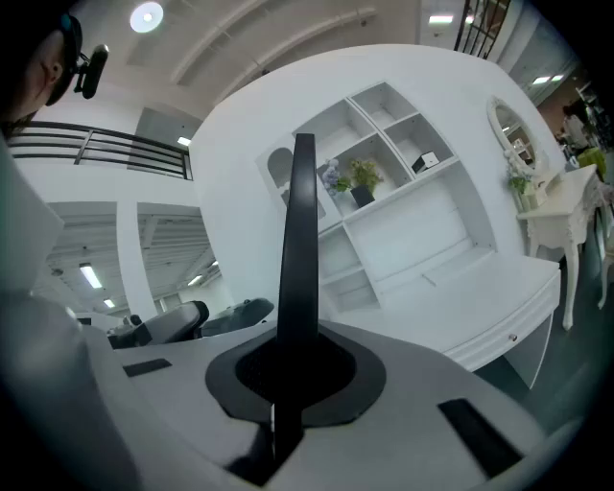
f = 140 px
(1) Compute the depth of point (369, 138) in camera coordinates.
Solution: 628 mm
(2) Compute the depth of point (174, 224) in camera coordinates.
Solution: 1826 mm
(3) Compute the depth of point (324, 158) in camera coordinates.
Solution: 944 mm
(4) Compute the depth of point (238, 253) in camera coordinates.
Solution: 1365 mm
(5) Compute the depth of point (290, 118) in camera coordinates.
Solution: 1025 mm
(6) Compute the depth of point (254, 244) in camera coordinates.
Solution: 1267 mm
